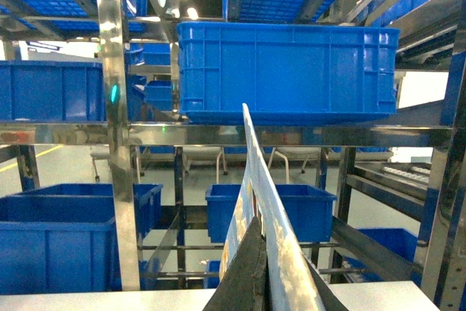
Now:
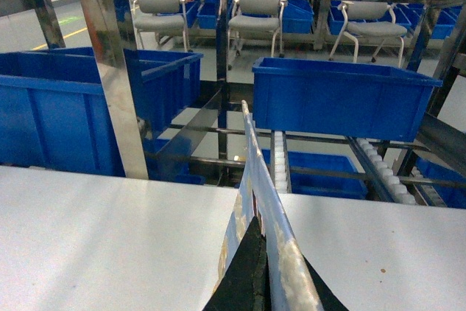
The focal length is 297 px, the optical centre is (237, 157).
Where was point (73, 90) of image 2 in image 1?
[82, 229]
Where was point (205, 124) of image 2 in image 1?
[169, 243]
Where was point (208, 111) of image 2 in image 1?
[171, 231]
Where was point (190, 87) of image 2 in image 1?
[153, 212]
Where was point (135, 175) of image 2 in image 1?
[129, 289]
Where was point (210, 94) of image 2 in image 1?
[171, 217]
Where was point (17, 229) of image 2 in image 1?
out of view
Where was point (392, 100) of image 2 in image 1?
[308, 212]
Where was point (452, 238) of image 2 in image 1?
[343, 303]
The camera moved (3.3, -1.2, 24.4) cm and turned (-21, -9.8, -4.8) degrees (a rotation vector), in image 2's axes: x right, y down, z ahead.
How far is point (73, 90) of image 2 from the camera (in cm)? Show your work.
In image 1: (82, 229)
Lens distortion: small
Without the rotation = (82, 229) rotated by (21, 9.8, 4.8) degrees = (143, 107)
Shift in x = 143 - 73 = 70 px
Pixels from centre = 143 - 237 = -94 px
Depth = (focal length * move right - pixels from centre * move ahead) / shift = (297 * 3.3 - (-94) * 24.4) / 70 = (980.1 - (-2293.6)) / 70 = 3273.7 / 70 = 46.8 cm
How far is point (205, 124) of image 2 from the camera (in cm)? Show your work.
In image 1: (169, 243)
Lens distortion: small
Without the rotation = (169, 243) rotated by (21, 9.8, 4.8) degrees = (221, 127)
Shift in x = 221 - 205 = 16 px
Pixels from centre = 221 - 237 = -16 px
Depth = (focal length * move right - pixels from centre * move ahead) / shift = (297 * 3.3 - (-16) * 24.4) / 16 = (980.1 - (-390.4)) / 16 = 1370.5 / 16 = 85.7 cm
